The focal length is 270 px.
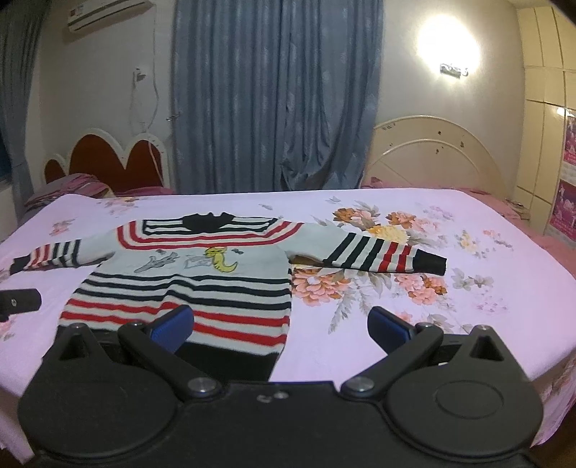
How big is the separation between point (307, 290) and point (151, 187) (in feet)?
6.005

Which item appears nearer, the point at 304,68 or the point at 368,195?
the point at 368,195

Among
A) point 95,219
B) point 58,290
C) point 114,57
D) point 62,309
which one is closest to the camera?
point 62,309

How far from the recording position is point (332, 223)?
0.705m

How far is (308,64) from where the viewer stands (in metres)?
1.504

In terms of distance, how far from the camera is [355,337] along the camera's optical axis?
1.204ft

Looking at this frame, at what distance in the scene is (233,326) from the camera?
0.382 metres

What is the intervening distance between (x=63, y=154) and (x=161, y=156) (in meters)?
1.041

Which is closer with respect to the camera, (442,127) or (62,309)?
(62,309)

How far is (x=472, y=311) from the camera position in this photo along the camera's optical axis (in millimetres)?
382

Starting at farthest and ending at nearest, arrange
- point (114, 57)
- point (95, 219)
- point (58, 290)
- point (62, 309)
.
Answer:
point (114, 57) > point (95, 219) > point (58, 290) > point (62, 309)

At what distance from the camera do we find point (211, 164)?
181.2cm

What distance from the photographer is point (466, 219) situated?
0.704 m

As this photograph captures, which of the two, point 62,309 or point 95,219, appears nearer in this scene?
point 62,309

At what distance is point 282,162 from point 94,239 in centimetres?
141.4

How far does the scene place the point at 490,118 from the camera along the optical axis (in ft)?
5.469

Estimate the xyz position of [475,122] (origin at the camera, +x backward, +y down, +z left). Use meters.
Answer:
(-1.698, -1.048, -1.649)

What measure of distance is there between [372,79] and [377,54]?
19.6 cm

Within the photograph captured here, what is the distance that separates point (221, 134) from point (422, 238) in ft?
5.078

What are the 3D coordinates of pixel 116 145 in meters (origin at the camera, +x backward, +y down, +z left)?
(-1.712, -0.777, 1.322)

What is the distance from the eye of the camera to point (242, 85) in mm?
1575

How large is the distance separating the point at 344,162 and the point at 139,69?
172.8 cm

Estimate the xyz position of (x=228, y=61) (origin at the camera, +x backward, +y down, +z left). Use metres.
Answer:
(-1.498, -1.253, 0.379)
